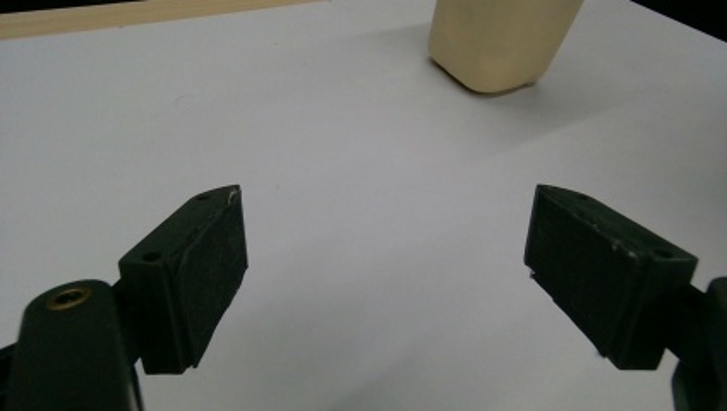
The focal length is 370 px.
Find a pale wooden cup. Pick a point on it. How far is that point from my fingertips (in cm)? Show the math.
Where the fingertips would meet: at (395, 230), depth: about 11.4 cm
Pale wooden cup: at (501, 41), depth: about 26.0 cm
Forward = object depth - fingertip depth = 26.0 - 11.4 = 14.6 cm
Right of the fingertips: about 8.7 cm
Down from the fingertips: about -12.3 cm
Distance = sqrt(forward^2 + right^2 + down^2) = sqrt(14.6^2 + 8.7^2 + (-12.3)^2) = 21.0 cm
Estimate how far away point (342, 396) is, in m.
0.145
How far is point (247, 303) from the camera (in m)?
0.165
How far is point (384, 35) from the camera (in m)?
0.352
